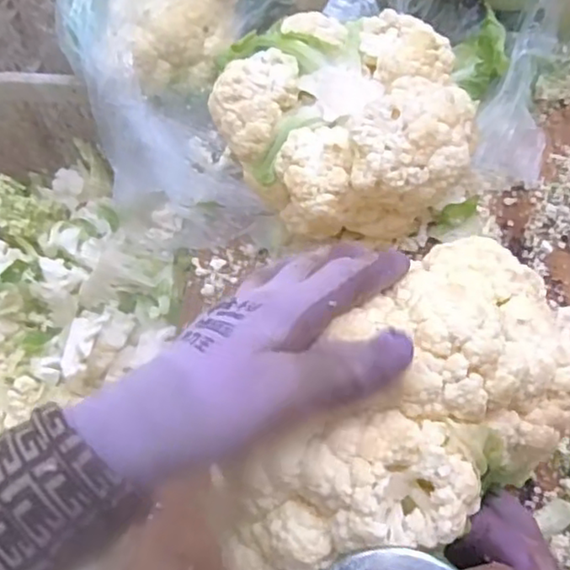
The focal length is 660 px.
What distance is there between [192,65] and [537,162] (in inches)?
14.17

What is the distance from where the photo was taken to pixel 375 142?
43.2 centimetres

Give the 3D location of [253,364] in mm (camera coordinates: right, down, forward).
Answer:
(-11, 29, 243)

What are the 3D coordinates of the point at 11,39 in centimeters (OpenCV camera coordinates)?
(-36.5, -32.7, 92.7)

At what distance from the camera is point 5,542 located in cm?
22.4

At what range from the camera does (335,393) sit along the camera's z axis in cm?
24.2

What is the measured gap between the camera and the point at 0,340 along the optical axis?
61.3 centimetres

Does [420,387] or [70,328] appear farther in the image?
[70,328]

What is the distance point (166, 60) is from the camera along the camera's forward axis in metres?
0.68

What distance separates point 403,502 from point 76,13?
23.44 inches

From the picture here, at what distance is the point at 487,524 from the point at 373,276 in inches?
4.62

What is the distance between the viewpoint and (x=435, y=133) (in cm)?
41.7

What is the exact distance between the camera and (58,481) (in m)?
0.23

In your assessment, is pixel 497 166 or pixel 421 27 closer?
pixel 421 27

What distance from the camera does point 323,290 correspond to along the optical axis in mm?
273

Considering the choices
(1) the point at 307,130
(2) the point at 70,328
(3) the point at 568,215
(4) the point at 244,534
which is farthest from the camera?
(2) the point at 70,328

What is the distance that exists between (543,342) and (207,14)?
0.55 meters

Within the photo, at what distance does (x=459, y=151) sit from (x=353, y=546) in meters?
0.27

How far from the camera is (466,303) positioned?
26.4cm

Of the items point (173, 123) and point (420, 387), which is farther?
point (173, 123)

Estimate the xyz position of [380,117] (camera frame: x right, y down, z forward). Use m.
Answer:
(0.063, -0.110, 0.435)

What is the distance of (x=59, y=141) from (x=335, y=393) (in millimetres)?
734

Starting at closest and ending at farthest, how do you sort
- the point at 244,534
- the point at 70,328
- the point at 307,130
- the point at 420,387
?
the point at 420,387
the point at 244,534
the point at 307,130
the point at 70,328
